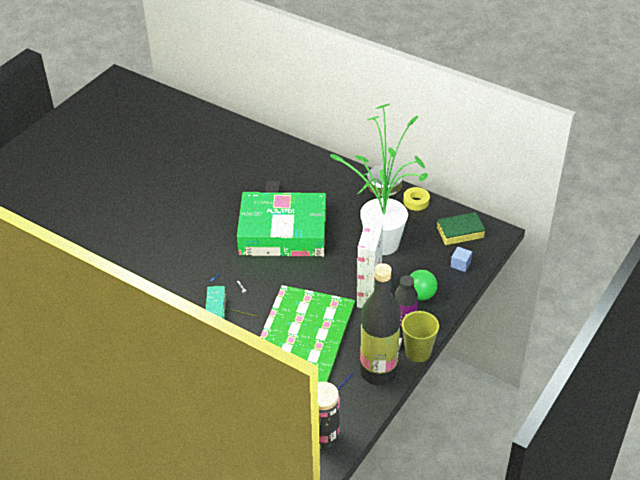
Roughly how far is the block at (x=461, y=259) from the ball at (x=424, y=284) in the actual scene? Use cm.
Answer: 14 cm
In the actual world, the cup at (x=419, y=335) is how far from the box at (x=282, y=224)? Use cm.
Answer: 42 cm
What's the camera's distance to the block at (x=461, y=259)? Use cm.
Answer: 231 cm
